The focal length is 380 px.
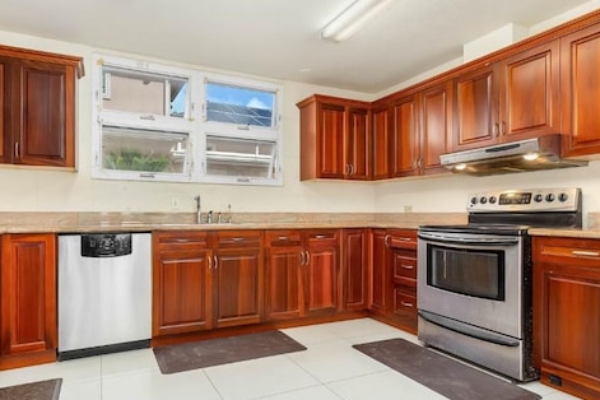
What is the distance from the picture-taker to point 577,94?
2.72 m

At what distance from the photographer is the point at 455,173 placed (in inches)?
147

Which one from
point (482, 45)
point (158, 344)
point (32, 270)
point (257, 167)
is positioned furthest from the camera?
point (257, 167)

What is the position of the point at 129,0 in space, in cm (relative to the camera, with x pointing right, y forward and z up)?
(-124, 264, 144)

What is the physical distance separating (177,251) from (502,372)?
2.47 metres

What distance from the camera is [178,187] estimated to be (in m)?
3.67

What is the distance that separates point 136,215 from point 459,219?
3.10 m

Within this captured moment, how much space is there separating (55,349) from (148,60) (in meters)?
2.70

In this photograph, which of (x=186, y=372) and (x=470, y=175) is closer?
(x=186, y=372)

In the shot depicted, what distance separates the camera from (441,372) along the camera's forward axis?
2648mm

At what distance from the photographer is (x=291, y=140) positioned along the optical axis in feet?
14.3

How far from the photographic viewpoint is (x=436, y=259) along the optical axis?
10.5 feet

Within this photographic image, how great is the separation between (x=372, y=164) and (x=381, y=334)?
6.26ft

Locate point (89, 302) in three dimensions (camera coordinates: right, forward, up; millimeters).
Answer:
(-1574, 2629, -767)

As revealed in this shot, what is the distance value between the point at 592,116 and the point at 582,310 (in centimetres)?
123

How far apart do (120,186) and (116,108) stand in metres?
0.75

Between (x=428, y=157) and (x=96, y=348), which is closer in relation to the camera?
(x=96, y=348)

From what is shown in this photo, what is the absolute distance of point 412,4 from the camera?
2885 mm

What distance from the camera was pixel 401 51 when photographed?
3708 millimetres

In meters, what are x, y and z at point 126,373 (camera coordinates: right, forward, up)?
(-1.18, 2.40, -1.18)

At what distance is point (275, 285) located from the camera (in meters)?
3.45

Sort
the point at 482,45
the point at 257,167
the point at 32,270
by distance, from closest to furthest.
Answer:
the point at 32,270 → the point at 482,45 → the point at 257,167

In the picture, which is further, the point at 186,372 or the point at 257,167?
the point at 257,167
